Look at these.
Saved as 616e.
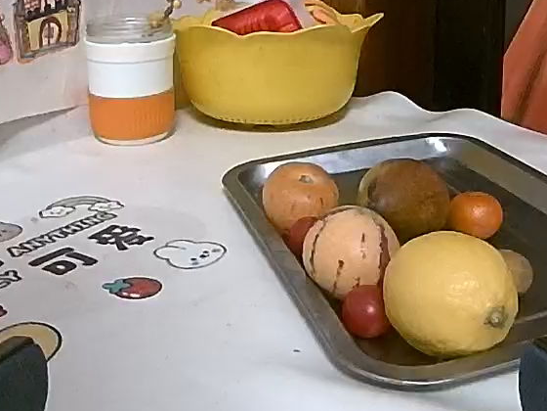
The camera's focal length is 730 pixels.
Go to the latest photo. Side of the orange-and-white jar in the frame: left.
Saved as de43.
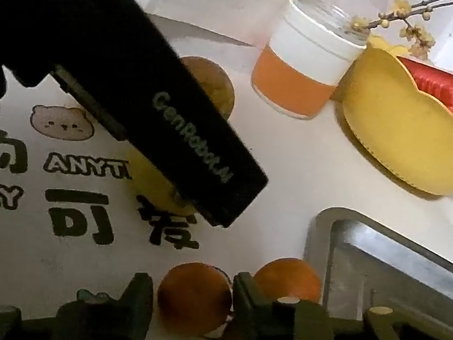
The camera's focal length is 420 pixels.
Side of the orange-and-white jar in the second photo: right.
